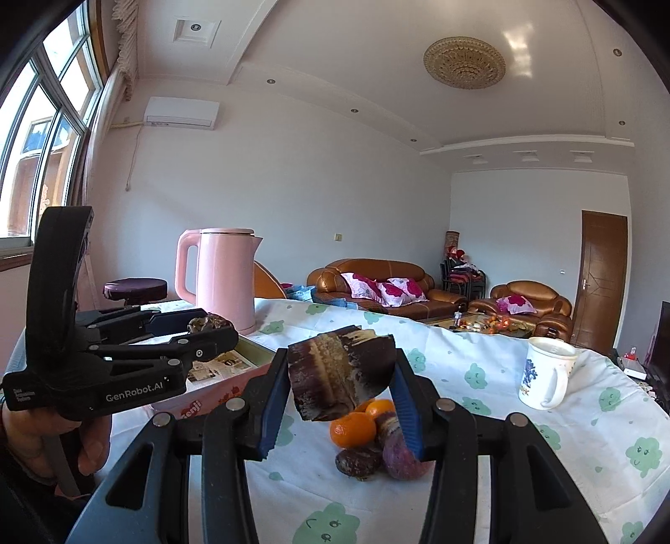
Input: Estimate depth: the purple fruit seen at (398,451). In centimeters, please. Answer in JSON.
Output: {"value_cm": 18.0}
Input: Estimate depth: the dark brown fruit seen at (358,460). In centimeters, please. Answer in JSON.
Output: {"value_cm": 18.5}
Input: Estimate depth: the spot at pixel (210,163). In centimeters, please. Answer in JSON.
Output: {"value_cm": 216.5}
